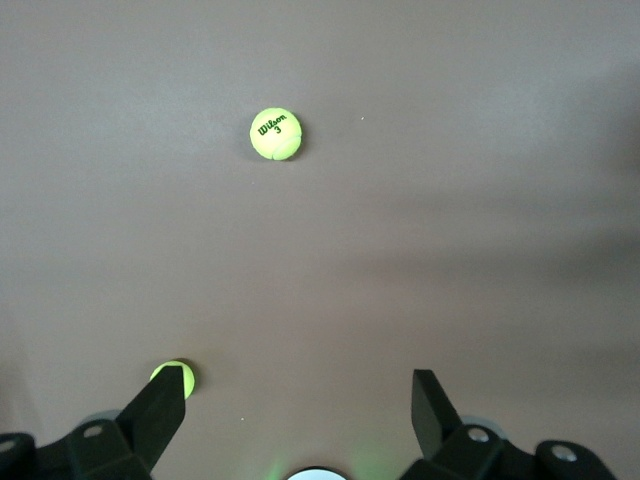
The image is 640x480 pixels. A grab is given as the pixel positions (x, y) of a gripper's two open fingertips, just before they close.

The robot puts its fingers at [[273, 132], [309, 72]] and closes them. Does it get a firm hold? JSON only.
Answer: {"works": false, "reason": "finger_hits_object"}

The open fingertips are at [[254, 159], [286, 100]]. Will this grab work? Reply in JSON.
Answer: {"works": true}

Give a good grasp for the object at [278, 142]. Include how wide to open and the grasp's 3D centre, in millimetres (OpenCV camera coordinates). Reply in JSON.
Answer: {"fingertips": [[266, 165], [288, 103]], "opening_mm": 87, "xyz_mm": [-62, -149, 525]}

